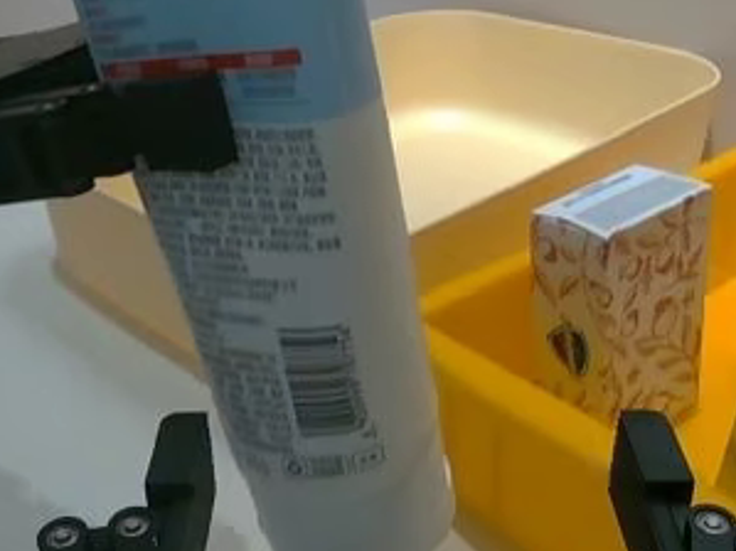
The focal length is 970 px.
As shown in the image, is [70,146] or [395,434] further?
[395,434]

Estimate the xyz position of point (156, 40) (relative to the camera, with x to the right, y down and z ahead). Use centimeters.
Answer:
(-4.0, -4.4, 18.1)

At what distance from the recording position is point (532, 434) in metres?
0.291

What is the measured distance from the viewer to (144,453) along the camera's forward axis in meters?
0.396

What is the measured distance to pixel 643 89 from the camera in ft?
1.947

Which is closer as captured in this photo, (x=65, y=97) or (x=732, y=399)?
(x=65, y=97)

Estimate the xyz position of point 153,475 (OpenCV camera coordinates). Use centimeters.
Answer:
(-3.4, 3.2, 15.5)

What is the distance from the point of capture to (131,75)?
0.188 meters

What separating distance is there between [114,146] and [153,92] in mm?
14

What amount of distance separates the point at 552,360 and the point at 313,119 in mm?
212

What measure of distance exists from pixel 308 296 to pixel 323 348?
0.012m

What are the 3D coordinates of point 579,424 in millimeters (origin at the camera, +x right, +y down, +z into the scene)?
(62, 44, 287)

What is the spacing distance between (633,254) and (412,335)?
153 mm

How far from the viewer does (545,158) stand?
0.640m

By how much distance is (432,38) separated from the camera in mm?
688

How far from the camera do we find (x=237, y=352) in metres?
0.202

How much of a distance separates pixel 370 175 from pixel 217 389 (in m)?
0.063

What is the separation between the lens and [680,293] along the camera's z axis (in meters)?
0.358

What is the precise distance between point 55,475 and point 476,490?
16.9cm

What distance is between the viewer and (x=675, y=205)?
1.111ft

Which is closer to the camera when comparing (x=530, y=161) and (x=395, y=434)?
(x=395, y=434)

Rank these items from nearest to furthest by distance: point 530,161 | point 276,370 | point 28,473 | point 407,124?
point 276,370
point 28,473
point 530,161
point 407,124

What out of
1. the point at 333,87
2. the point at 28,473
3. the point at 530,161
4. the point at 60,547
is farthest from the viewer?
the point at 530,161
